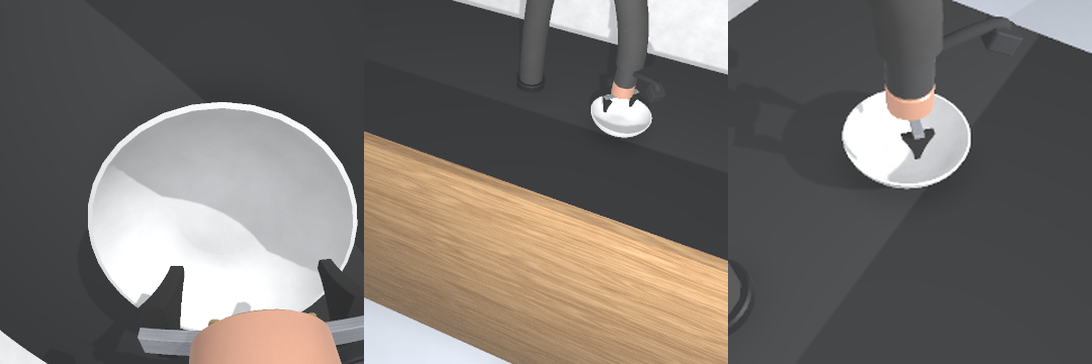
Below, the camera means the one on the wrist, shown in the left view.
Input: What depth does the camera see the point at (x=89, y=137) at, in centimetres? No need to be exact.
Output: Looks like 19 centimetres.
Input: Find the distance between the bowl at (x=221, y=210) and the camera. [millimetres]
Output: The depth is 188 millimetres.
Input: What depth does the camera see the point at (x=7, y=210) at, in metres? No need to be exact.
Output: Its depth is about 0.23 metres.
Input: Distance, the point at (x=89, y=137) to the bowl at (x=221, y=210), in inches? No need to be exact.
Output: The distance is about 4 inches.
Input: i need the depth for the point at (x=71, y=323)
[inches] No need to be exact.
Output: 11 inches.
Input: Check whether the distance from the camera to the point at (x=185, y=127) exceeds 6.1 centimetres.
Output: Yes.
